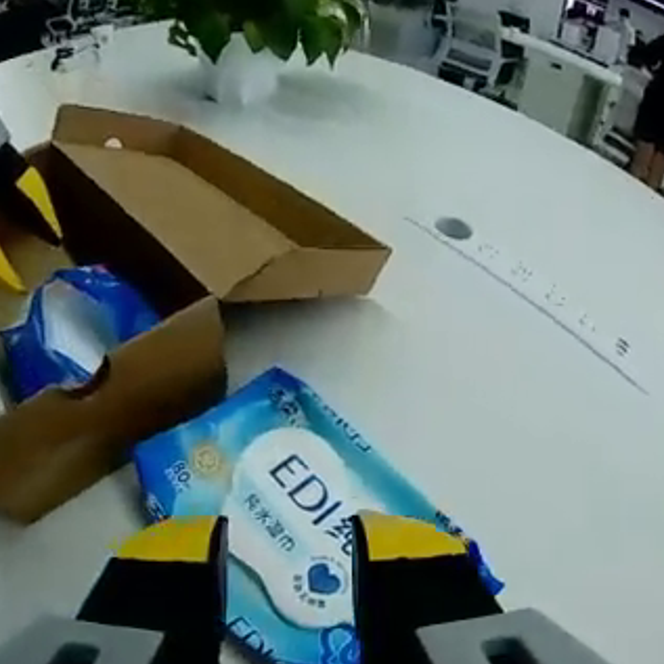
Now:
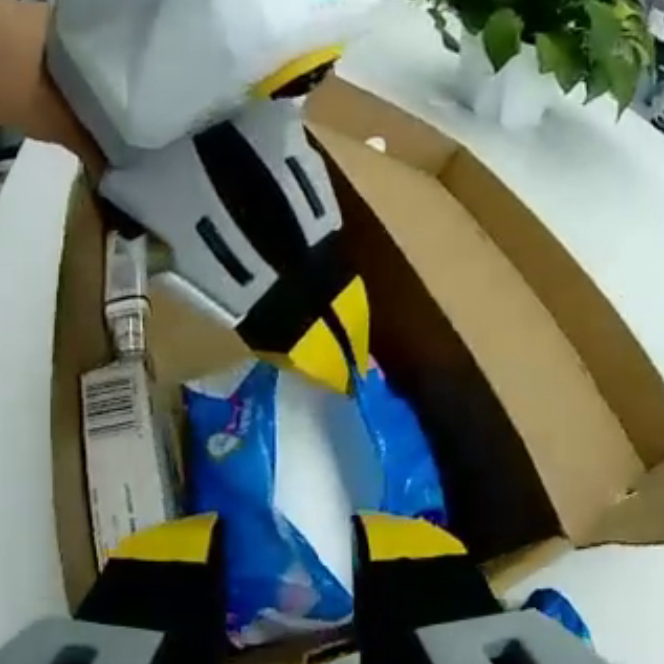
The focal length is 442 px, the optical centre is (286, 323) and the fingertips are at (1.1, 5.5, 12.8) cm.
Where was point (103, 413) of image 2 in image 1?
out of view
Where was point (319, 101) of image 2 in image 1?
[66, 126]
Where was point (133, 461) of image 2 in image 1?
out of view
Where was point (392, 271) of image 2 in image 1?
[107, 209]
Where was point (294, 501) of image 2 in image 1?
[59, 341]
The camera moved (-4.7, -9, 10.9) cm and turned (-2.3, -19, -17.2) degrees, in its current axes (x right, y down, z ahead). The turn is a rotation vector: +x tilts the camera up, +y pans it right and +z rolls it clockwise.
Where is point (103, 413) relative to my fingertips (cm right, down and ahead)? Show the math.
In image 1: out of view, so can't triangulate
Estimated depth ~ 16.4 cm
Right of the camera ~ -7.4 cm
Down from the camera ~ 3.6 cm
From the fingertips = (right, down, depth) - fingertips = (-7.4, 3.6, 16.4) - (1.1, 5.5, 12.8) = (-8.5, -1.9, 3.6) cm
Would closing now pinch that exact spot? no
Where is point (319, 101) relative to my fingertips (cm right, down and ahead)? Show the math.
In image 1: (66, 126)
Lens distortion: too large to triangulate
Estimated depth ~ 28.3 cm
Right of the camera ~ 2.3 cm
Down from the camera ~ -15.6 cm
From the fingertips = (right, down, depth) - fingertips = (2.3, -15.6, 28.3) - (1.1, 5.5, 12.8) = (1.2, -21.1, 15.5) cm
Would closing now pinch that exact spot? no
